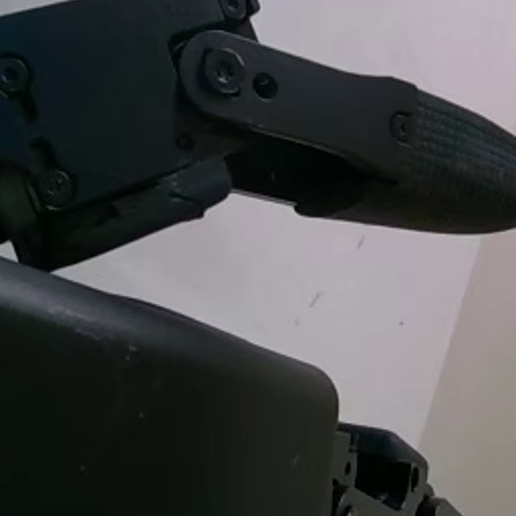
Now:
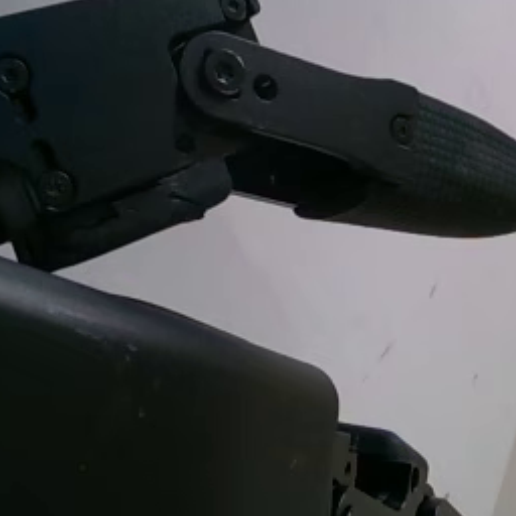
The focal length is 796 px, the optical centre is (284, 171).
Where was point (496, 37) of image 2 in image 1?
[424, 1]
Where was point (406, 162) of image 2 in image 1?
on the gripper
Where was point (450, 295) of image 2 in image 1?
[379, 245]
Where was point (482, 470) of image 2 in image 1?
[410, 406]
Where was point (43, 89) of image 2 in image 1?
on the gripper
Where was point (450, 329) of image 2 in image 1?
[379, 277]
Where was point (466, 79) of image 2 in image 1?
[394, 42]
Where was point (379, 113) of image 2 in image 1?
on the gripper
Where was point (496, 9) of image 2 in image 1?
out of view
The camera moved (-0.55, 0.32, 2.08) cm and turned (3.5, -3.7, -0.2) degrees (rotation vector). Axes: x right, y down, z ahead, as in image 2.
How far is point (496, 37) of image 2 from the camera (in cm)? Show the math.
In image 1: (424, 1)
Lens distortion: small
Corrected for the turn = (424, 1) rotated by (-3.5, 3.7, 0.2) degrees = (476, 50)
Parallax in x = 476 - 496 = -20 px
Pixels from centre = 476 - 284 = 192 px
Depth = (focal length * move right - pixels from centre * move ahead) / parallax = (796 * (-0.55) - 192 * 2.08) / (-20) = (-437.8 - 399.36) / (-20) = -837.16 / (-20) = 41.9 cm
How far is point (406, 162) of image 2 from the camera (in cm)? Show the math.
In image 1: it moves with the camera, so can't triangulate
Depth ≈ 9.9 cm
